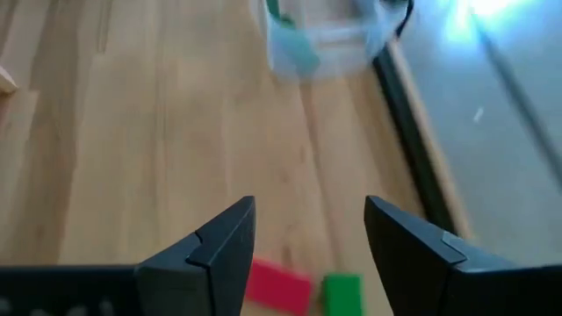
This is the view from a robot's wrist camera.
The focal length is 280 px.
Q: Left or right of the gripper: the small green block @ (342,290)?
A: right
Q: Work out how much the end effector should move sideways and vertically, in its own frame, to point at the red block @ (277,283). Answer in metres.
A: left by 0.018 m and down by 0.118 m
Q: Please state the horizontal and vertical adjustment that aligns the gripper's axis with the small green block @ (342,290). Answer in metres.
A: right by 0.033 m and down by 0.119 m
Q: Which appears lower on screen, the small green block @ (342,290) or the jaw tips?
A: the small green block @ (342,290)
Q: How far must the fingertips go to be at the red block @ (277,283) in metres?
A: around 0.144 m
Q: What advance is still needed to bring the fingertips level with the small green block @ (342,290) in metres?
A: around 0.076 m
